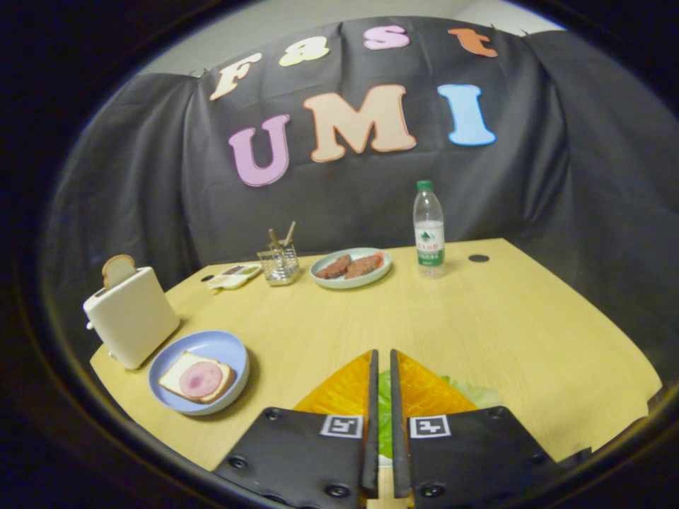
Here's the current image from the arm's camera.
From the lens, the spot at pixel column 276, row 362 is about 0.324 m away.
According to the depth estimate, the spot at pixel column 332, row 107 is 0.714 m from the camera.
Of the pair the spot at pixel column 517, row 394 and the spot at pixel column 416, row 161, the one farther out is the spot at pixel column 416, row 161.
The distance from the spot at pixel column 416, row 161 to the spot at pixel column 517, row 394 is 0.805 m.
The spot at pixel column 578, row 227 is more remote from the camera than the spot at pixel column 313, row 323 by 0.072 m.
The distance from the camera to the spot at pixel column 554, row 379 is 0.142 m.
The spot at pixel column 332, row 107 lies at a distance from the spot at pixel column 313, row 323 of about 0.834 m.
